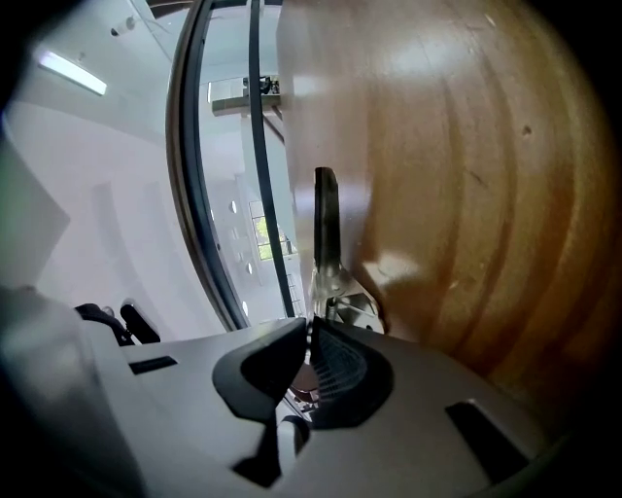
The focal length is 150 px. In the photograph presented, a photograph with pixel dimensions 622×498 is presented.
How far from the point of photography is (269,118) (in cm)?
142.6

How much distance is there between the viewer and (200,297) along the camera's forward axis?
365.0cm

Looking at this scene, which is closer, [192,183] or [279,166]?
[192,183]

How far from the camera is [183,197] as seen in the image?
0.965 feet

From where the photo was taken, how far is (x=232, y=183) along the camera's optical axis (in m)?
5.339

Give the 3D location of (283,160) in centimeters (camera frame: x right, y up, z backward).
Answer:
(-37.2, 109.2, -167.5)

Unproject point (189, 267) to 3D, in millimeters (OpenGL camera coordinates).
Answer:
(-3462, -576, -3402)

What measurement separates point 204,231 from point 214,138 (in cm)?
297.5

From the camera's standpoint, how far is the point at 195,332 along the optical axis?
3041 millimetres

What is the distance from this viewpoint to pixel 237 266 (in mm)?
6022

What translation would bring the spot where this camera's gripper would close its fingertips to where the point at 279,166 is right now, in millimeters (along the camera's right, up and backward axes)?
(-414, 1061, -1588)

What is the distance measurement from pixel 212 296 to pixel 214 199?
6.106 m

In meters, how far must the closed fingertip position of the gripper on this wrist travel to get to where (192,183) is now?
0.418

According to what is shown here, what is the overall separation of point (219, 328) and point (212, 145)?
17.003 feet

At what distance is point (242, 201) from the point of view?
18.779ft

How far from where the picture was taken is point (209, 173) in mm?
3476

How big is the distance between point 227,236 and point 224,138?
413.1 cm

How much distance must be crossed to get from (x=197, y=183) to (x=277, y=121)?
1802mm

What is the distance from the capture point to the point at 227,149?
8.477 feet

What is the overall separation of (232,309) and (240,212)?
6060mm

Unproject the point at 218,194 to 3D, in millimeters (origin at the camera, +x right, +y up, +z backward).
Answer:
(-3717, 2089, -5036)
